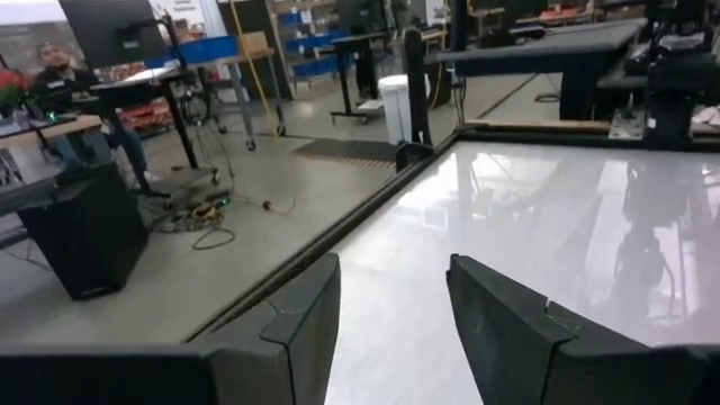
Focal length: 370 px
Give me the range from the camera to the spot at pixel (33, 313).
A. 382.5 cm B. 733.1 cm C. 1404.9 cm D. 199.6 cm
D
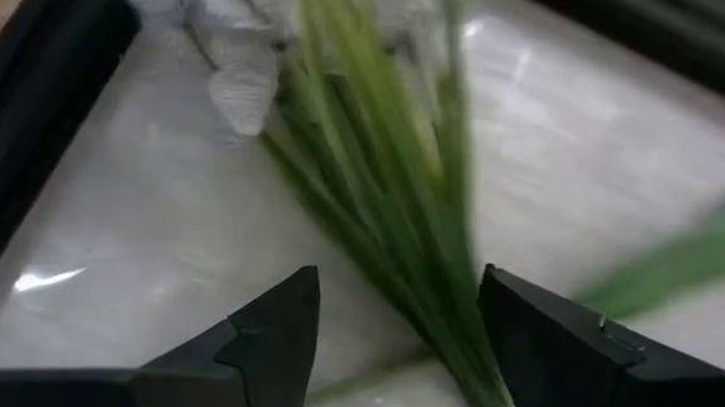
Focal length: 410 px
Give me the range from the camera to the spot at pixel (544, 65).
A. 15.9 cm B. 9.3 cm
A
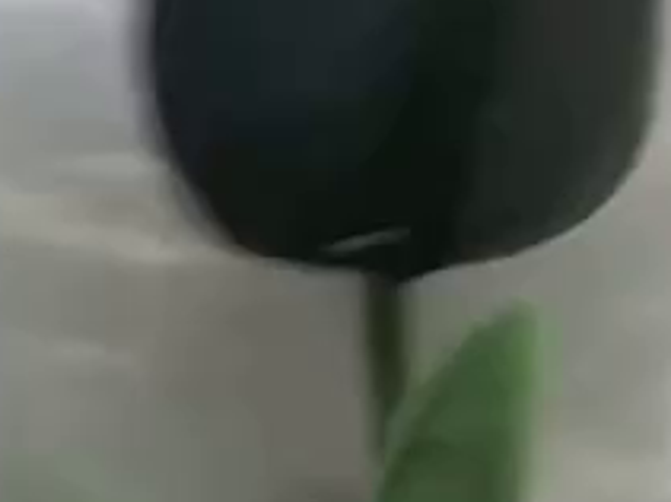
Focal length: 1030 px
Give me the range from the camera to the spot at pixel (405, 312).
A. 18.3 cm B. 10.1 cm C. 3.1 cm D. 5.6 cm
B
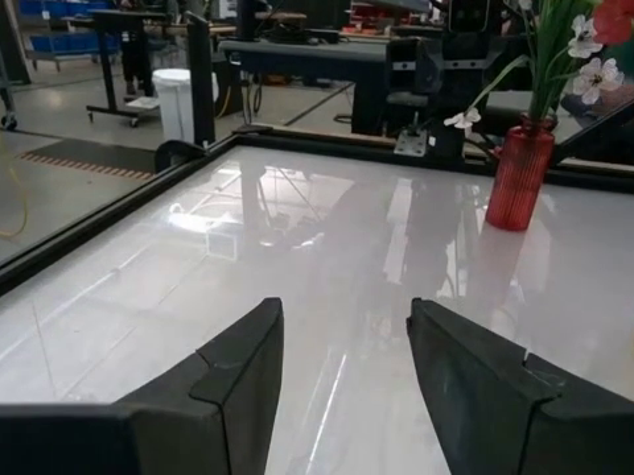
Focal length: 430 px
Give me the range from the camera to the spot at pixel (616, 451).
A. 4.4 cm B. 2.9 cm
A
